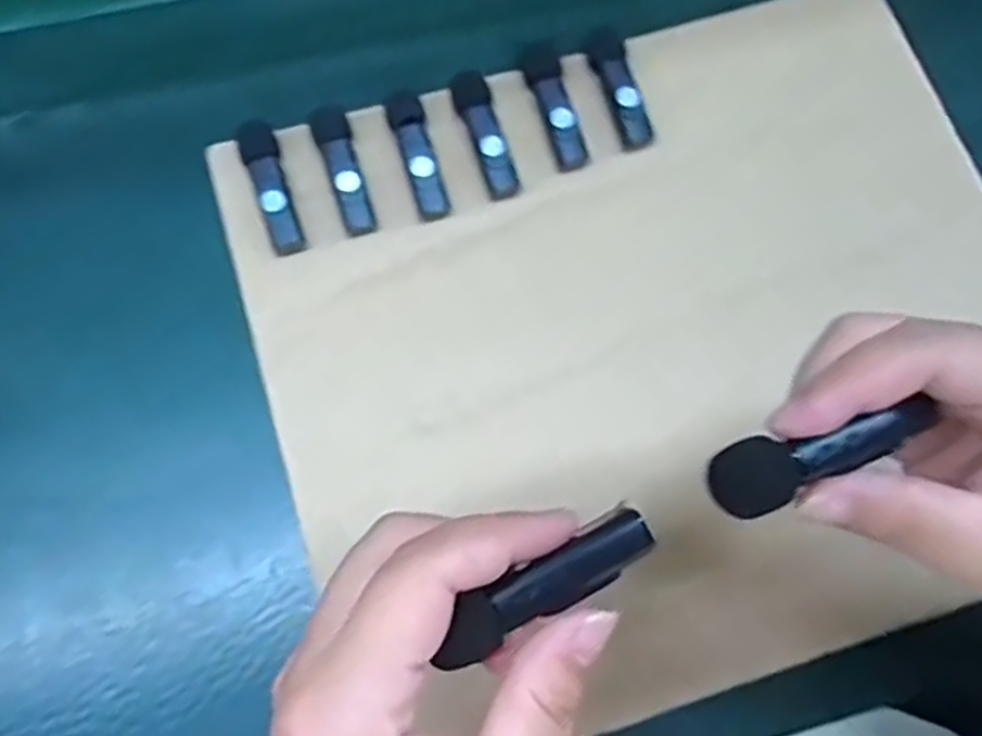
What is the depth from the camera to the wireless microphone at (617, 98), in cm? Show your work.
Edge pixels: (599, 33), (640, 149)
Real span parallel to the image plane ≈ 6.1 cm
Apparent span = √((640 - 599)² + (149 - 33)²) = 123 px
Focal length ≈ 810 px
Distance from the camera = focal length · real span / apparent span = 810 · 6.1 / 123 = 40.2 cm
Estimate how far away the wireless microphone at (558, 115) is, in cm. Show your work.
Edge pixels: (534, 47), (575, 170)
Real span parallel to the image plane ≈ 6.3 cm
Apparent span = √((575 - 534)² + (170 - 47)²) = 130 px
Distance from the camera = focal length · real span / apparent span = 810 · 6.3 / 130 = 39.3 cm
